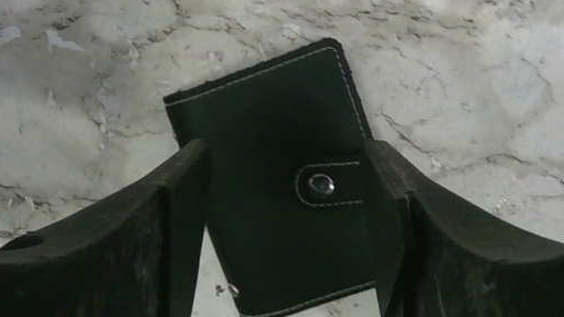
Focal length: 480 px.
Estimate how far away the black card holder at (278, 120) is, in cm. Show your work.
Physical span ≈ 10.5 cm
Edges: (250, 68), (330, 300)
Apparent span = √((330 - 250)² + (300 - 68)²) = 245 px
Depth = focal length · physical span / apparent span = 480 · 10.5 / 245 = 20.6 cm
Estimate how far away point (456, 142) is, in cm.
20.1
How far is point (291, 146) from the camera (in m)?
0.196
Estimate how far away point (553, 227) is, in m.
0.206
